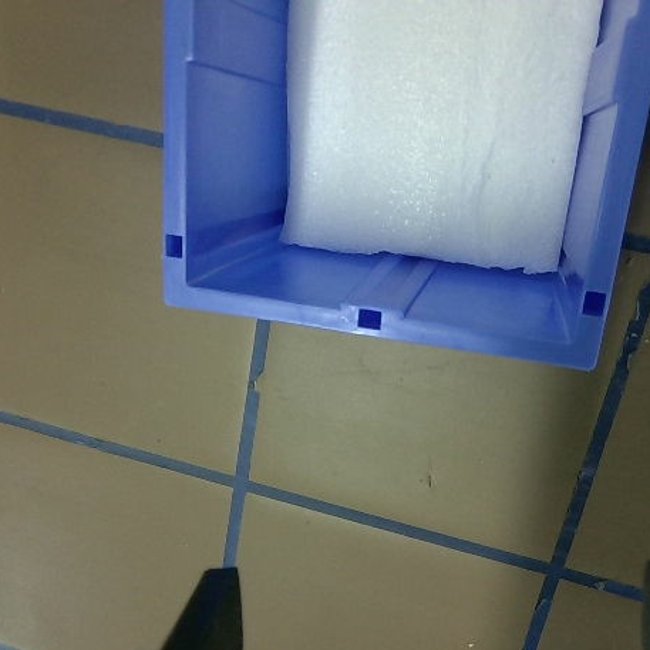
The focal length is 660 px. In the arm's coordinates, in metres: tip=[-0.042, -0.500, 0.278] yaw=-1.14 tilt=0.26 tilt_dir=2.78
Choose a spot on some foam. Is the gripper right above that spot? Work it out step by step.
Foam: at (435, 117)
Where the gripper would land: (485, 309)
Error right in the image ≈ -0.030 m
Error up in the image ≈ 0.117 m
Image right, in the arm's axes = (cos(yaw), sin(yaw)) = (cos(-1.14), sin(-1.14)) = (0.418, -0.909)
Image up, in the arm's axes = (-sin(yaw), cos(yaw)) = (0.909, 0.418)
Move = error right * image right + error up * image up = -0.030 * (0.418, -0.909) + 0.117 * (0.909, 0.418) = (0.094, 0.076) m
Target = tip + move = (-0.042, -0.500) + (0.094, 0.076) = (0.052, -0.424) m
Length of the move = sqrt(0.094^2 + 0.076^2) = 0.121 m
Lined up (within 0.02 m)? 0.121 >= 0.02, so no
